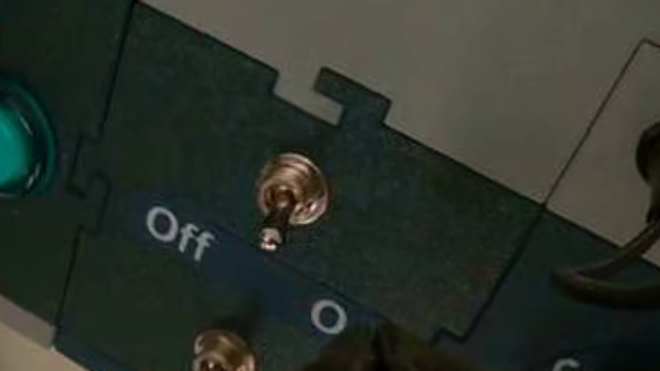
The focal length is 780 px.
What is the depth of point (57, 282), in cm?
21.3
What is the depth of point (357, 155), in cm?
16.7
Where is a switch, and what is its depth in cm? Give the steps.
Location: (293, 191)
Opposite edges: (259, 201), (328, 201)
Size in pixels = 328 - 259 = 69 px
Real size ~ 1.5 cm
Distance from the camera = focal length * real size / size in pixels = 780 * 1.5 / 69 = 17.0 cm
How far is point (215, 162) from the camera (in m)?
0.180
